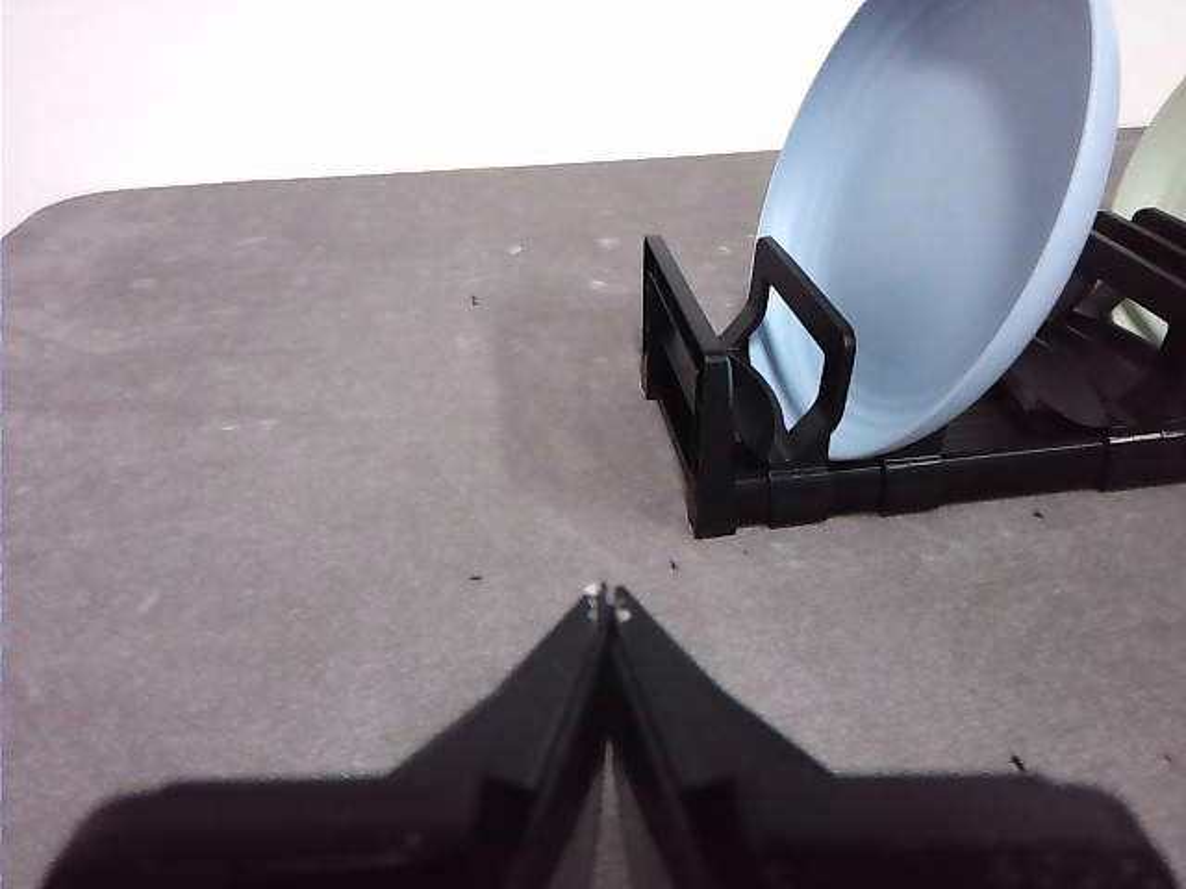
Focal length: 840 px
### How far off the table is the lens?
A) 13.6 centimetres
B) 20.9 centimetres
B) 20.9 centimetres

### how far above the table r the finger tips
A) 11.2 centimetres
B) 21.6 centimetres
A) 11.2 centimetres

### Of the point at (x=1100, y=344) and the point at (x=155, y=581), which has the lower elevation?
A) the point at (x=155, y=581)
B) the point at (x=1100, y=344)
A) the point at (x=155, y=581)

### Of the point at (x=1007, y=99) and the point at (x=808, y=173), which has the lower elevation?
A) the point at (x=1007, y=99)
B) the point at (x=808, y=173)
B) the point at (x=808, y=173)

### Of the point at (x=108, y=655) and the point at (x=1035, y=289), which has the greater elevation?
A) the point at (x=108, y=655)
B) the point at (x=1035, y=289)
B) the point at (x=1035, y=289)

